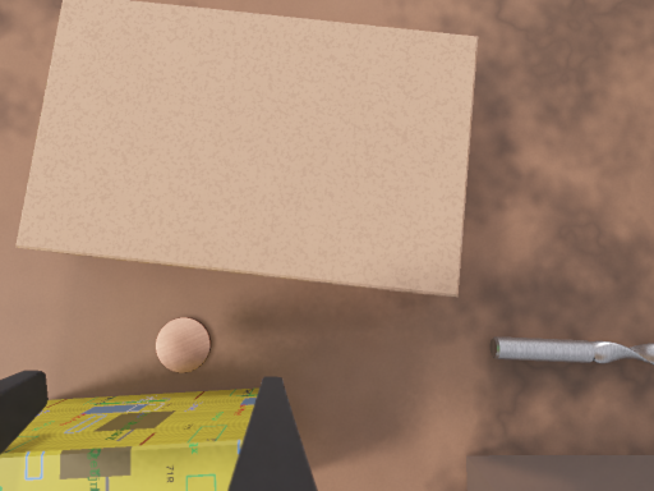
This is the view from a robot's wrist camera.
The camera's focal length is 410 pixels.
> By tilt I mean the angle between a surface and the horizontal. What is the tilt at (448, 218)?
approx. 0°
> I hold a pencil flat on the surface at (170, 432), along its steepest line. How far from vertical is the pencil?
approx. 0°
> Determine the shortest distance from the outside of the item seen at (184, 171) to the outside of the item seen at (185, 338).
approx. 2 centimeters
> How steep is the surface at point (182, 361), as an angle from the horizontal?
approx. 0°
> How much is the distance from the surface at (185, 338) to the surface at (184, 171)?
approx. 7 centimeters
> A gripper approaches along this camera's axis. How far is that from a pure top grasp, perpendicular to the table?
approx. 6°
